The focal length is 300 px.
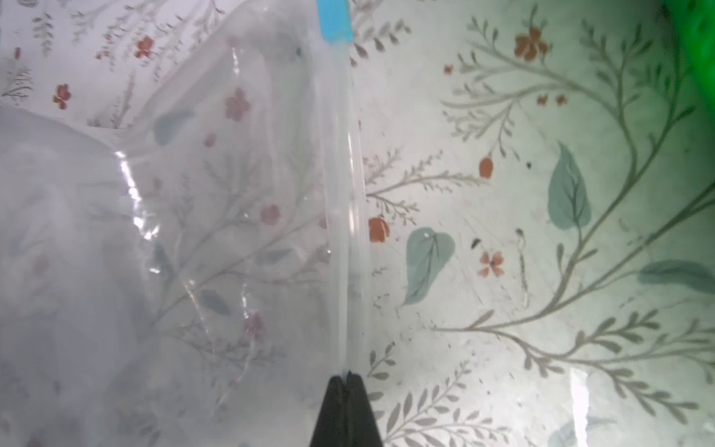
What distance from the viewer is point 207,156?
0.537ft

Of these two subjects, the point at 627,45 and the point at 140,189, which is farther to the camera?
the point at 140,189

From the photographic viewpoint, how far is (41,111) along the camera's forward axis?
199mm

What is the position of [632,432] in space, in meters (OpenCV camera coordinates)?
(0.098, 0.070, 0.113)

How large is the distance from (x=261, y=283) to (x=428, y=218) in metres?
0.09

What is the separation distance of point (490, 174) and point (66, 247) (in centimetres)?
25.3

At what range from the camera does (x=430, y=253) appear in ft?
0.43

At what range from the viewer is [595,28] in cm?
12.3

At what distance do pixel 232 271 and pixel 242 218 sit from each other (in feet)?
0.09

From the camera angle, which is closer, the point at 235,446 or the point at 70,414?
the point at 235,446

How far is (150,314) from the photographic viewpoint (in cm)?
16.7

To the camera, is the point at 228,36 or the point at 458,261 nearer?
the point at 458,261

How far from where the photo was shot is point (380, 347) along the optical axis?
0.444 ft

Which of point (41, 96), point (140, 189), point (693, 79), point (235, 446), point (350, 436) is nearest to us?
point (350, 436)

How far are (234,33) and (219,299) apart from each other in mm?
137

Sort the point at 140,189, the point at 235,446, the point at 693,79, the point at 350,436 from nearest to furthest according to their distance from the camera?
the point at 350,436 < the point at 693,79 < the point at 235,446 < the point at 140,189

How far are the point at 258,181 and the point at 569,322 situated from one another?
0.489 feet

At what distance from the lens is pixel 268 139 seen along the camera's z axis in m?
0.15

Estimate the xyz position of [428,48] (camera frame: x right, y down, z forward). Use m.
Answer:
(0.032, -0.075, 0.138)

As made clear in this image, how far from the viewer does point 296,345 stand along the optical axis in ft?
0.47

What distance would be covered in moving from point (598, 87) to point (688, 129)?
0.105ft

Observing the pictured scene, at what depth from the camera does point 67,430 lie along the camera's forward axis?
176mm

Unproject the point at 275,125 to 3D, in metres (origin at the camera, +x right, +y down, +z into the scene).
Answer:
(-0.043, -0.048, 0.154)
